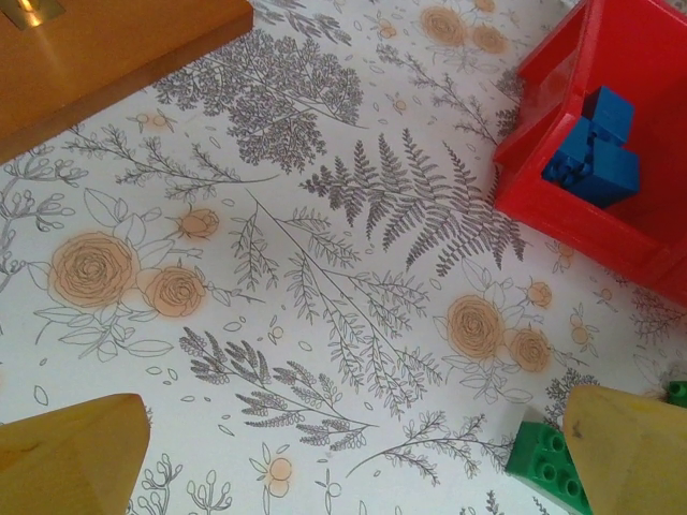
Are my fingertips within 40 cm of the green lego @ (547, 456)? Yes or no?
yes
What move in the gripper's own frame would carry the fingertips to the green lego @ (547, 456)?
right: 10.8 cm; down: 12.4 cm; forward: 8.7 cm
